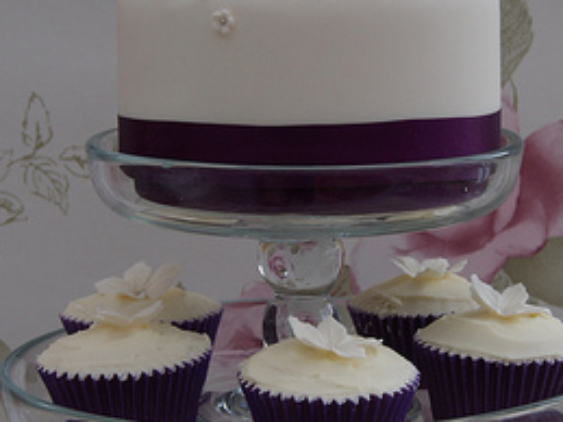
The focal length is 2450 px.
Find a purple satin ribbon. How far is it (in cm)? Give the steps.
Position in the image: (311, 142)
Opposite edges: (120, 142), (498, 138)
Apparent size = √((498 - 120)² + (142 - 138)²) = 378 px
True size ≈ 15.0 cm
Distance = focal length · true size / apparent size = 2450 · 15.0 / 378 = 97.2 cm
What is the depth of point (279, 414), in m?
0.990
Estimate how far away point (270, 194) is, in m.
0.964
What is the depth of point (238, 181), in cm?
96.2
